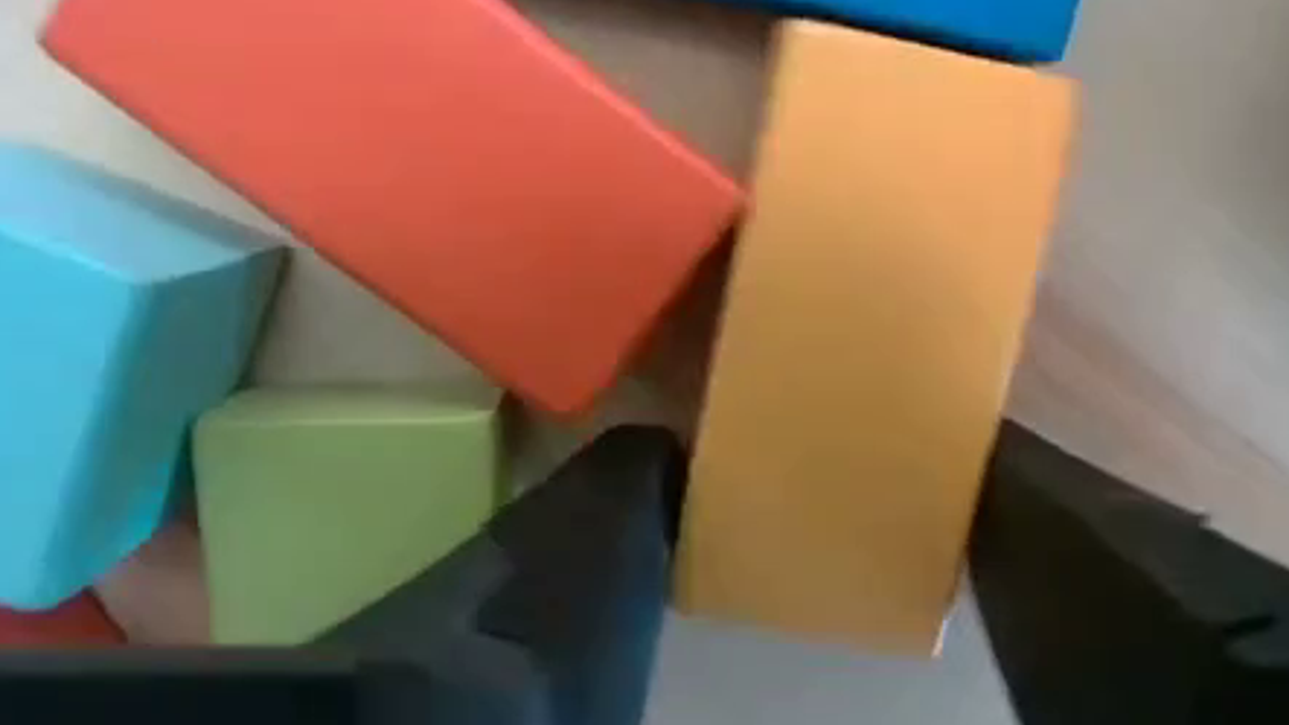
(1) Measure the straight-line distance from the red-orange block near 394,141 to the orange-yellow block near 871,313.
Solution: The Euclidean distance from the red-orange block near 394,141 to the orange-yellow block near 871,313 measures 1.8 inches.
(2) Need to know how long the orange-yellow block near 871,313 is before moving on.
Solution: The longest side of the orange-yellow block near 871,313 is approximately 2.2 inches.
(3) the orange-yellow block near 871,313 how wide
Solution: A grasp on the orange-yellow block near 871,313 requires a jaw opening of about 1.1 inches.
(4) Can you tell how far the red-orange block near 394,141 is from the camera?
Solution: The distance from the camera to the red-orange block near 394,141 is 3.2 inches.
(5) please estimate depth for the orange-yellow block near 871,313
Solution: The camera is separated from the orange-yellow block near 871,313 by 3.4 inches.
